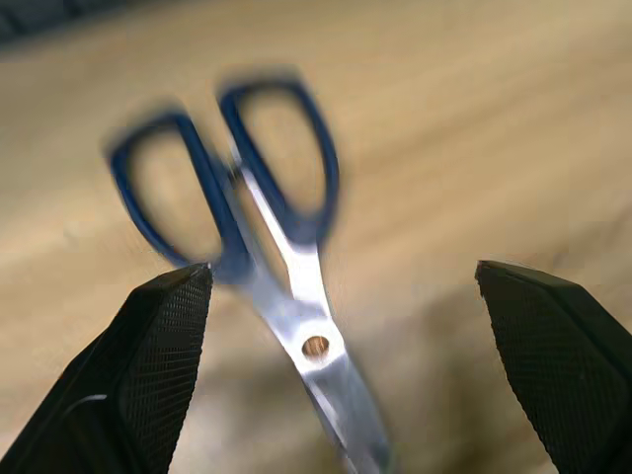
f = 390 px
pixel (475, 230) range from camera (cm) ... 14.4
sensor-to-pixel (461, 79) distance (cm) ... 16.9
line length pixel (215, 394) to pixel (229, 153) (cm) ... 8.9
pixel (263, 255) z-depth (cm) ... 13.9
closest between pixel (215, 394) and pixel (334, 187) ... pixel (215, 394)
